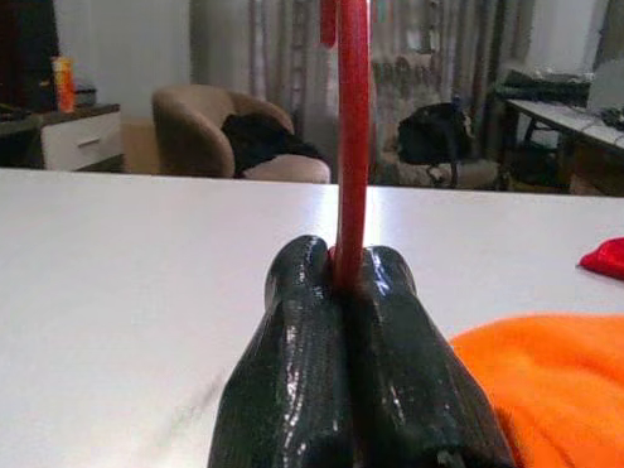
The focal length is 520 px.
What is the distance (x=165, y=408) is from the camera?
24.2 centimetres

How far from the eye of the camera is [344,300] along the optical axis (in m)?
0.079

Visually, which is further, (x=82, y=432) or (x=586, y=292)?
(x=586, y=292)

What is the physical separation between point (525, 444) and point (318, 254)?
12.1 cm

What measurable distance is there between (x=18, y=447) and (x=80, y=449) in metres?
0.027

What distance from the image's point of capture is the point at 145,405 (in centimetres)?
24.3

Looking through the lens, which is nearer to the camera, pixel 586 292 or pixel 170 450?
pixel 170 450

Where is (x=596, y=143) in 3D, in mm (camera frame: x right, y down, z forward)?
(647, -207, 1171)

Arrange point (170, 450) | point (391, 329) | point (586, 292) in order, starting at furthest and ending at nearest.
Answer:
point (586, 292)
point (170, 450)
point (391, 329)

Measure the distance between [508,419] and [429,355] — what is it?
129 millimetres

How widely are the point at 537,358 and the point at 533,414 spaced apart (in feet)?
0.154

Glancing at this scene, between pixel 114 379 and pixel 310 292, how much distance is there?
0.730 feet

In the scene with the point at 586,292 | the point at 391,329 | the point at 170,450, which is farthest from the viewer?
the point at 586,292

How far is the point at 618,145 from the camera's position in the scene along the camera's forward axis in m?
1.051

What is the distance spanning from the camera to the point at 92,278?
372 millimetres

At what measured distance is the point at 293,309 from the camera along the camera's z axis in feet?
0.231

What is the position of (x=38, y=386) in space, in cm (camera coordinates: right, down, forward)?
(-13.8, 7.7, 25.3)

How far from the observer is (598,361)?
207mm

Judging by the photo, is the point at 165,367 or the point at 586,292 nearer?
the point at 165,367

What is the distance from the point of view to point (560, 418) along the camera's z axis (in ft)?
0.560

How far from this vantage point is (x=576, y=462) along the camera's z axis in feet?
0.508

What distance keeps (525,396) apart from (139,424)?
0.164 meters

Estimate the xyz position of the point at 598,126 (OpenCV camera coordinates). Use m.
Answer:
(0.743, -0.279, 1.338)
